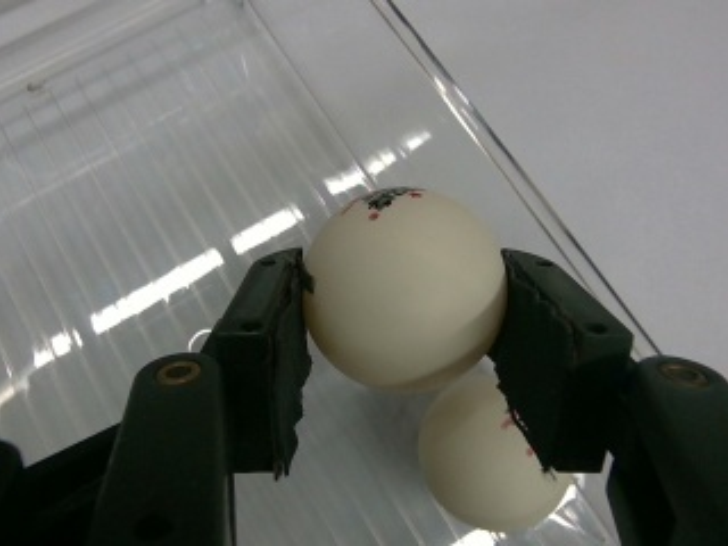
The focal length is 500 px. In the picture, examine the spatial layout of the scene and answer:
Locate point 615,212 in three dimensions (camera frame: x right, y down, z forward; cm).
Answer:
(9.0, -2.2, 17.8)

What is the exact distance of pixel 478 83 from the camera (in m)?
0.187

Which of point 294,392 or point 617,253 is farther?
point 617,253

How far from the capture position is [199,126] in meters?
0.178

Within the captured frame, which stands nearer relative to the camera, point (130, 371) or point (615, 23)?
point (130, 371)

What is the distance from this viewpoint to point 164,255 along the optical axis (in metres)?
0.167

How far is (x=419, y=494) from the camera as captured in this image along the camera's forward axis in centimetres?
15.4

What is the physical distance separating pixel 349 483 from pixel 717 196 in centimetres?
16.5

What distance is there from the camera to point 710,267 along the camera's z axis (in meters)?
0.175

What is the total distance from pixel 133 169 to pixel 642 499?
17.4cm

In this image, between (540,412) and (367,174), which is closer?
(540,412)

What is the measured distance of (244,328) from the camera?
7.7cm

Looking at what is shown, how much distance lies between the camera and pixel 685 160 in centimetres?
18.3

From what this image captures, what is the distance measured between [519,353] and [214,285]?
110mm

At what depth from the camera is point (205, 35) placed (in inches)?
7.31

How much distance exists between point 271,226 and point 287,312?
0.089m

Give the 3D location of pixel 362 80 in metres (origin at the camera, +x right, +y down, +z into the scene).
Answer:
(-0.001, -0.072, 0.185)
